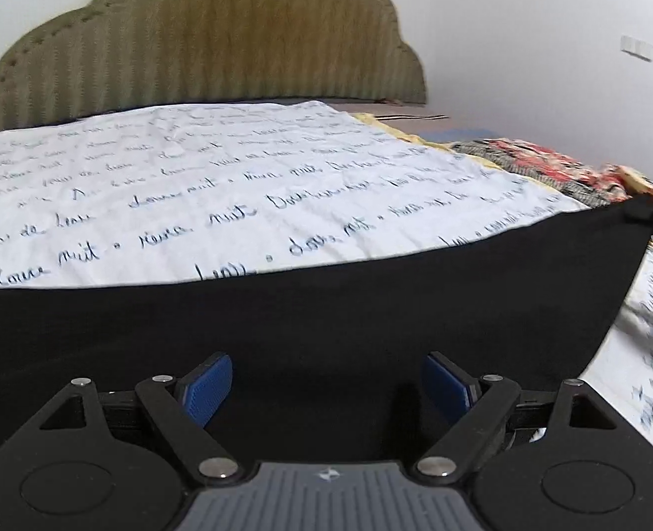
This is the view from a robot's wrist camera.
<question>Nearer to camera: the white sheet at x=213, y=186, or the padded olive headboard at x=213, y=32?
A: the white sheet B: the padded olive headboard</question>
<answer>A</answer>
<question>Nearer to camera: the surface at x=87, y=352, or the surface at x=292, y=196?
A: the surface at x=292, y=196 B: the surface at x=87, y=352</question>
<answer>B</answer>
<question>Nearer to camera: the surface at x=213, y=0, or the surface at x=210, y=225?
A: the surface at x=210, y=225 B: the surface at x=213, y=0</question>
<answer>A</answer>
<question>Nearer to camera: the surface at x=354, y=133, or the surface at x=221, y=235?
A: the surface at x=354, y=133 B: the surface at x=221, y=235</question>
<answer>B</answer>
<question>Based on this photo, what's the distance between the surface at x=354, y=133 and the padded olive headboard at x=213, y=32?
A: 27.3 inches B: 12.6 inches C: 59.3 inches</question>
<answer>A</answer>
